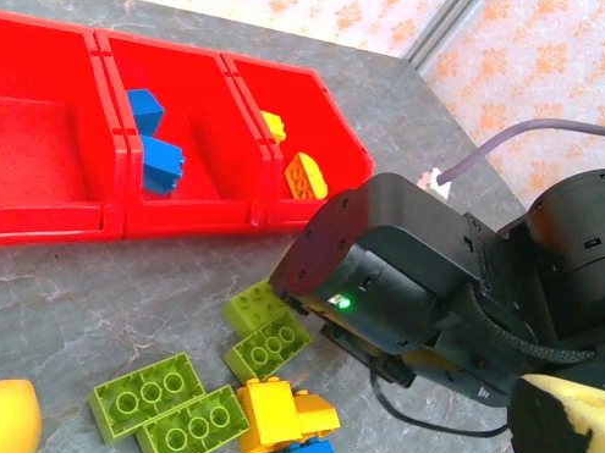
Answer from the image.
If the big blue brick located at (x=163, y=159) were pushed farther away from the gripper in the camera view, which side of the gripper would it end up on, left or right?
Left

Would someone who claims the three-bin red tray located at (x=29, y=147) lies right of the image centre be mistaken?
Yes

